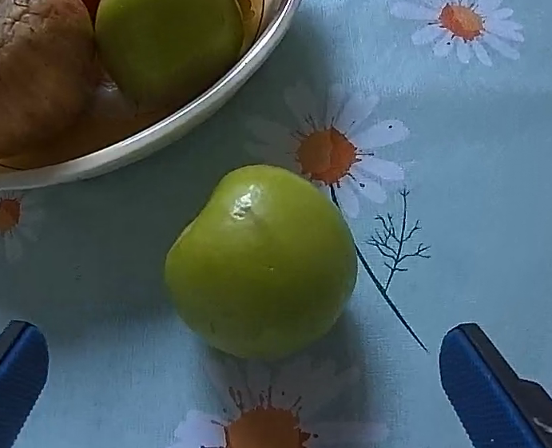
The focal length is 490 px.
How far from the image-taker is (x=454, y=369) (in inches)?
4.20

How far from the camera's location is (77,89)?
148 millimetres

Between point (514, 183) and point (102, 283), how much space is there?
0.156 m

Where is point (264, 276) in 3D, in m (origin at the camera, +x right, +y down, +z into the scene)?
(-0.003, 0.012, 0.116)

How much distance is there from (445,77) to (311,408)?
13.9cm

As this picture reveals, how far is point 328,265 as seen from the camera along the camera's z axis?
0.397 feet

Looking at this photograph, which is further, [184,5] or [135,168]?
[135,168]

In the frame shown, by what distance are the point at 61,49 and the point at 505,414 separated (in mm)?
153

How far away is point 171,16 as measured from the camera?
144 millimetres

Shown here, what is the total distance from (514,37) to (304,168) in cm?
12.1

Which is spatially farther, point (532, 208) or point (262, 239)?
point (532, 208)

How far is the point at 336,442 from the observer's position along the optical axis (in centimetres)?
14.2

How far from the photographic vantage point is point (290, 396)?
0.148 metres

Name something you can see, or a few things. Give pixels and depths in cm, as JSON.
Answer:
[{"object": "green apple", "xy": [169, 33], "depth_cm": 14.6}]

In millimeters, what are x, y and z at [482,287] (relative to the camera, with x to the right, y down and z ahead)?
(71, 22, 157)

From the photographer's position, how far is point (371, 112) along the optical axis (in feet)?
0.605

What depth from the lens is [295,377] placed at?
0.150 meters
